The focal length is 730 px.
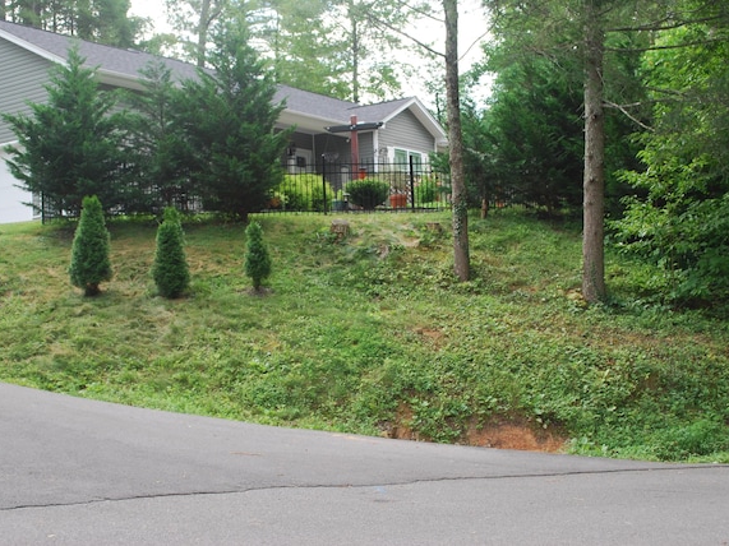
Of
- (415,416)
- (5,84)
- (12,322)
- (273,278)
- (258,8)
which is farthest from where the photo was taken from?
(258,8)

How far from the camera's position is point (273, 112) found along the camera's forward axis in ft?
47.3

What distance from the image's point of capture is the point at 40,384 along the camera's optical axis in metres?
8.74

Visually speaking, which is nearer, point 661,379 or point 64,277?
point 661,379

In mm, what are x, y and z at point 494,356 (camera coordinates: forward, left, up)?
(9764, -1725, -1108)

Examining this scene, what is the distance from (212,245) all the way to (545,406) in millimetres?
7216

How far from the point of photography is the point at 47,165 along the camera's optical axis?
1348 centimetres

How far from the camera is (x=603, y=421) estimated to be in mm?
8547

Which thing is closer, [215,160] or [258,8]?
[215,160]

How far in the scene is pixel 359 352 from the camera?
32.4 ft

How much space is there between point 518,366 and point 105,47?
57.6 ft

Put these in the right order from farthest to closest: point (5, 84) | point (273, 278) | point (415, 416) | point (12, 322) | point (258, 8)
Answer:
1. point (258, 8)
2. point (5, 84)
3. point (273, 278)
4. point (12, 322)
5. point (415, 416)

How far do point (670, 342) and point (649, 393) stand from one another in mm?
1487

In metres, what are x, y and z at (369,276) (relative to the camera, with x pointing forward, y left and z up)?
(12.73, -0.09, -0.06)

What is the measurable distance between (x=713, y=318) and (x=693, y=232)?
1.32 m

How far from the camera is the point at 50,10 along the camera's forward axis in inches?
1362

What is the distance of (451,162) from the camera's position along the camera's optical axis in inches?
509

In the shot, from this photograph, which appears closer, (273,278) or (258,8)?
(273,278)

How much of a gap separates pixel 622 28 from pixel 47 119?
10.0 m

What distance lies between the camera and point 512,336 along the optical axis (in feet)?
33.9

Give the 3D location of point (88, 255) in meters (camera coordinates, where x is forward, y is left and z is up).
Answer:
(11.10, 4.19, 0.26)

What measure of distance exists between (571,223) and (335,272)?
5293 millimetres

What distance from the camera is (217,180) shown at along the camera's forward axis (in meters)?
13.7
